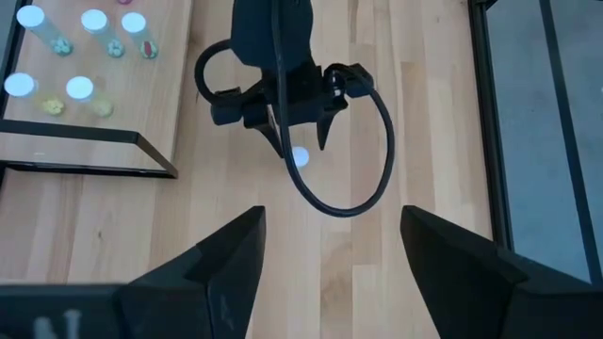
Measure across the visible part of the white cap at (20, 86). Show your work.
Real size ≈ 2.7 cm
Edges: (20, 72), (20, 97)
Size in the image = 97 - 72 = 25 px
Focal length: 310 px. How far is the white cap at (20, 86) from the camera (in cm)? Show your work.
Distance from the camera = focal length · real size / size in the image = 310 · 2.7 / 25 = 33.5 cm
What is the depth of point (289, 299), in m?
0.429
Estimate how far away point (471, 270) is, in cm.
6.7
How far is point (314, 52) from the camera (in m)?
0.512
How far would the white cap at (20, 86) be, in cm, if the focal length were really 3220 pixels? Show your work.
Distance from the camera = focal length · real size / size in the image = 3220 · 2.7 / 25 = 347.8 cm
